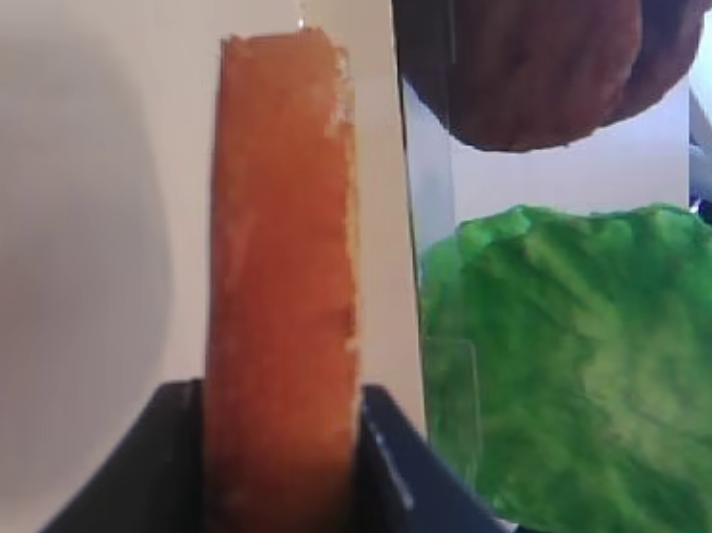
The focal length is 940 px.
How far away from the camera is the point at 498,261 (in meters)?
0.309

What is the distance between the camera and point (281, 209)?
0.092 metres

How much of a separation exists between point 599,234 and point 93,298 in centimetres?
16.2

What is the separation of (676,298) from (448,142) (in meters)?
0.082

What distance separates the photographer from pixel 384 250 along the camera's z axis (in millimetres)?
272

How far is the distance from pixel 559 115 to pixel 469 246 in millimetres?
71

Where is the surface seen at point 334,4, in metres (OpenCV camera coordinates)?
(-0.006, -0.072, 0.254)

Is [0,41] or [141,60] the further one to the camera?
[141,60]

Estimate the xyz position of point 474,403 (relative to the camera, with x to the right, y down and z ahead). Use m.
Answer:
(0.037, 0.042, 0.302)

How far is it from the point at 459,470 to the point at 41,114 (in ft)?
0.597

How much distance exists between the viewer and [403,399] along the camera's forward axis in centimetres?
28.6

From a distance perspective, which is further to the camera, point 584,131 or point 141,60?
point 584,131

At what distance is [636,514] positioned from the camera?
0.318 m

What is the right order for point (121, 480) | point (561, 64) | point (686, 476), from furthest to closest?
point (686, 476) → point (561, 64) → point (121, 480)

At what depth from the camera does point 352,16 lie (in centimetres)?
25.5

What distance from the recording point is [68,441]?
0.198m

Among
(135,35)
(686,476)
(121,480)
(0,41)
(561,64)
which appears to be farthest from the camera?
(686,476)

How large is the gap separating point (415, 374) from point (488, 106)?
8.1 centimetres

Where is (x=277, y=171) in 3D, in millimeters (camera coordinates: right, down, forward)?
(-8, -9, 93)

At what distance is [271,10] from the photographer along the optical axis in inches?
9.57

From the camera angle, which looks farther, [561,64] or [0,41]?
[561,64]

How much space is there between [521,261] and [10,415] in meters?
0.174

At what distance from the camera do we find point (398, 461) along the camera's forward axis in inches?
3.81
